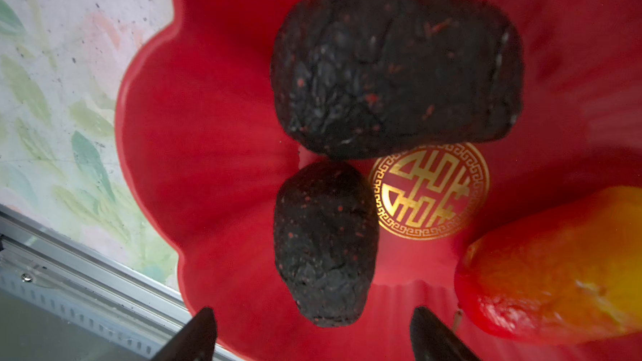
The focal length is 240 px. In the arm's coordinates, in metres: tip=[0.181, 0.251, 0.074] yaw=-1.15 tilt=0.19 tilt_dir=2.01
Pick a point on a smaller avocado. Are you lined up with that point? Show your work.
Smaller avocado: at (326, 246)
Going straight down, the gripper lands at: (319, 298)
Offset right in the image ~ 0.002 m
Offset up in the image ~ 0.026 m
Image right, in the arm's axes = (cos(yaw), sin(yaw)) = (cos(-1.15), sin(-1.15)) = (0.408, -0.913)
Image up, in the arm's axes = (-sin(yaw), cos(yaw)) = (0.913, 0.408)
Move = offset right * image right + offset up * image up = 0.002 * (0.408, -0.913) + 0.026 * (0.913, 0.408) = (0.025, 0.009) m
Target = tip + move = (0.181, 0.251) + (0.025, 0.009) = (0.206, 0.260) m
Length of the move = sqrt(0.025**2 + 0.009**2) = 0.027 m
Lined up (within 0.02 m)? 0.027 >= 0.02, so no
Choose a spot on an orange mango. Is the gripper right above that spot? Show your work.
Orange mango: at (565, 263)
Going straight down, the gripper lands at: (319, 298)
Offset right in the image ~ 0.091 m
Offset up in the image ~ 0.020 m
Image right, in the arm's axes = (cos(yaw), sin(yaw)) = (cos(-1.15), sin(-1.15)) = (0.408, -0.913)
Image up, in the arm's axes = (-sin(yaw), cos(yaw)) = (0.913, 0.408)
Move = offset right * image right + offset up * image up = 0.091 * (0.408, -0.913) + 0.020 * (0.913, 0.408) = (0.055, -0.075) m
Target = tip + move = (0.181, 0.251) + (0.055, -0.075) = (0.236, 0.176) m
Length of the move = sqrt(0.055**2 + (-0.075)**2) = 0.093 m
Lined up (within 0.02 m)? 0.093 >= 0.02, so no
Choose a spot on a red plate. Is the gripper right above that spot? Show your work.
Red plate: at (206, 140)
Going straight down, the gripper lands at: (319, 298)
Offset right in the image ~ -0.053 m
Offset up in the image ~ 0.055 m
Image right, in the arm's axes = (cos(yaw), sin(yaw)) = (cos(-1.15), sin(-1.15)) = (0.408, -0.913)
Image up, in the arm's axes = (-sin(yaw), cos(yaw)) = (0.913, 0.408)
Move = offset right * image right + offset up * image up = -0.053 * (0.408, -0.913) + 0.055 * (0.913, 0.408) = (0.029, 0.071) m
Target = tip + move = (0.181, 0.251) + (0.029, 0.071) = (0.210, 0.322) m
Length of the move = sqrt(0.029**2 + 0.071**2) = 0.077 m
Lined up (within 0.02 m)? 0.077 >= 0.02, so no
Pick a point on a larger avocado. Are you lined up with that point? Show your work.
Larger avocado: at (398, 66)
Going straight down, the gripper lands at: (319, 298)
Offset right in the image ~ 0.018 m
Offset up in the image ~ 0.084 m
Image right, in the arm's axes = (cos(yaw), sin(yaw)) = (cos(-1.15), sin(-1.15)) = (0.408, -0.913)
Image up, in the arm's axes = (-sin(yaw), cos(yaw)) = (0.913, 0.408)
Move = offset right * image right + offset up * image up = 0.018 * (0.408, -0.913) + 0.084 * (0.913, 0.408) = (0.084, 0.018) m
Target = tip + move = (0.181, 0.251) + (0.084, 0.018) = (0.265, 0.269) m
Length of the move = sqrt(0.084**2 + 0.018**2) = 0.086 m
Lined up (within 0.02 m)? 0.086 >= 0.02, so no
